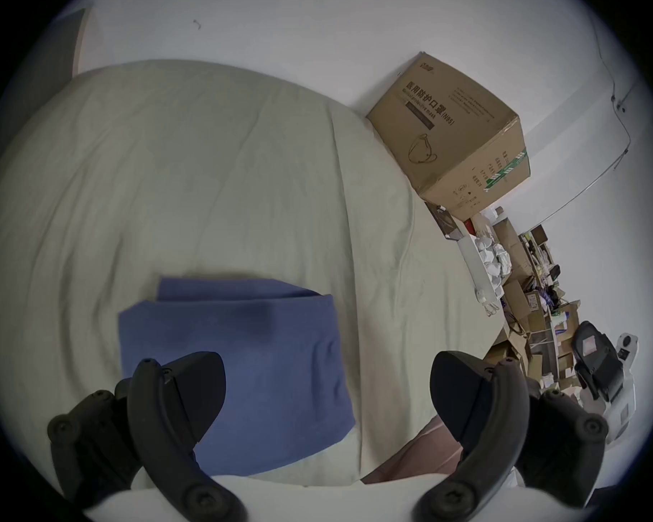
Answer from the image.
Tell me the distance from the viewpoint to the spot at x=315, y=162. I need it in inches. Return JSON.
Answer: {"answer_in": 17.0}
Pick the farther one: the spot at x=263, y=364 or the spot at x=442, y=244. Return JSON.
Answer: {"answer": "spot at x=442, y=244"}
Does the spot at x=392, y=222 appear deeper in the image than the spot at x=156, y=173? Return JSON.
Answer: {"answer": true}
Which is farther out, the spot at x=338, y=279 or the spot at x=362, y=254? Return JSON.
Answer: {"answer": "spot at x=362, y=254"}
